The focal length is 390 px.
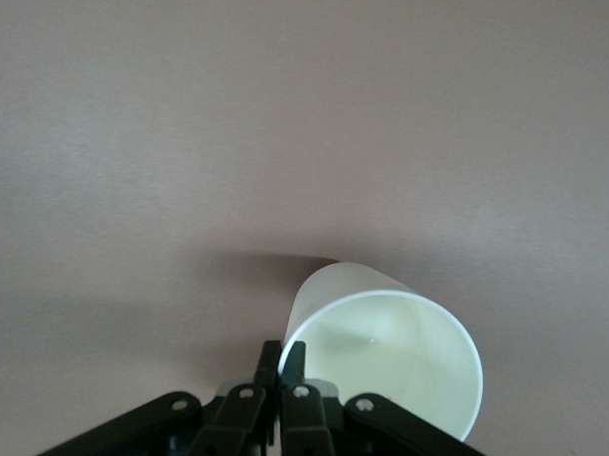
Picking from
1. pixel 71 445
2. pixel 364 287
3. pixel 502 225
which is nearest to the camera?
pixel 71 445

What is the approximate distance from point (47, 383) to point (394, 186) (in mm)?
221

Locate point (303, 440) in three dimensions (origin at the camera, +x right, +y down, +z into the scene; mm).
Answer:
(0, 50, 88)

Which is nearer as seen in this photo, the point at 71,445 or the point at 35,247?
the point at 71,445

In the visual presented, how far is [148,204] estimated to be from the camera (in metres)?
0.21

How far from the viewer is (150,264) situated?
0.685ft

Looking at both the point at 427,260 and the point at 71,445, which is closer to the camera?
the point at 71,445

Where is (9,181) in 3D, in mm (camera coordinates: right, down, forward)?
(-152, -24, 198)

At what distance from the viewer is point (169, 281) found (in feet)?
0.69

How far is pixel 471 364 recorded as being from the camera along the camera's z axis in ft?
0.50

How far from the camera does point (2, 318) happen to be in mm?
200

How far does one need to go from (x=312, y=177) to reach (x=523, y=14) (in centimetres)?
16.4

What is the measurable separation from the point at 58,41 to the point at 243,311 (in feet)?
0.56

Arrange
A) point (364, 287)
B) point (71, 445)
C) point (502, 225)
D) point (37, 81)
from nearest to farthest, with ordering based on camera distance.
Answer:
point (71, 445) < point (364, 287) < point (37, 81) < point (502, 225)

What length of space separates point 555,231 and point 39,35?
31.5 centimetres

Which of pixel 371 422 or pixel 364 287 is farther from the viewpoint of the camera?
pixel 364 287

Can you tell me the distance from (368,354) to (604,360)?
0.550 ft

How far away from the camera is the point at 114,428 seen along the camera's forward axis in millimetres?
99

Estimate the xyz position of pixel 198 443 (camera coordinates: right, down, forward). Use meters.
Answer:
(-0.025, 0.050, 0.088)

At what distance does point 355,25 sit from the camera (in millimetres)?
218

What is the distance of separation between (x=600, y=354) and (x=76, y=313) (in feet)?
1.06

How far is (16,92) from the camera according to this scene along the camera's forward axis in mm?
196

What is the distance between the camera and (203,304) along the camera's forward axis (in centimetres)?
21.3
